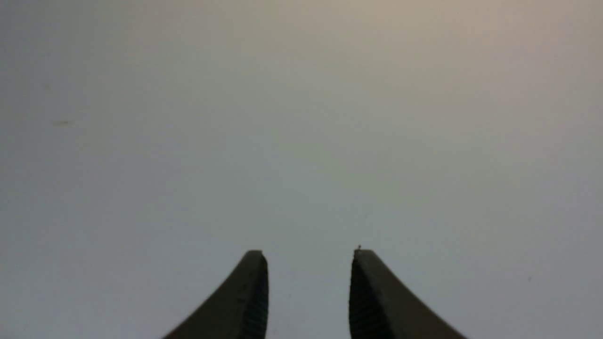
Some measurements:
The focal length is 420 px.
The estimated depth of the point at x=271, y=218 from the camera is 586 millimeters.
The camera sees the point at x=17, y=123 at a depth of 554 millimeters.
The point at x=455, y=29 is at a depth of 620 millimeters.
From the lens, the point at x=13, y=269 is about 548 millimeters away.
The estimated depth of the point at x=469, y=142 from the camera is 620 millimeters.
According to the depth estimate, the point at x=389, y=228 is 603 millimeters from the camera.
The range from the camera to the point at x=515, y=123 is 628 millimeters.
